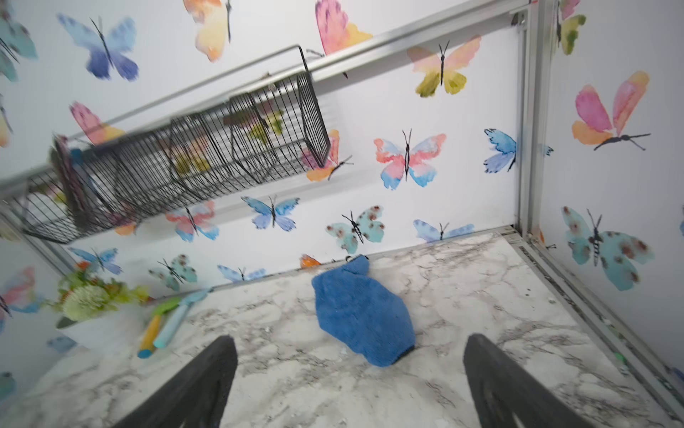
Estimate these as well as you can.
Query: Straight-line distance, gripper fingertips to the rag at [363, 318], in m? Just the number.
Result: 0.340
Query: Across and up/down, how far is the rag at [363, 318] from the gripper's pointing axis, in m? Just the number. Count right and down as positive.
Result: [0.031, 0.248]
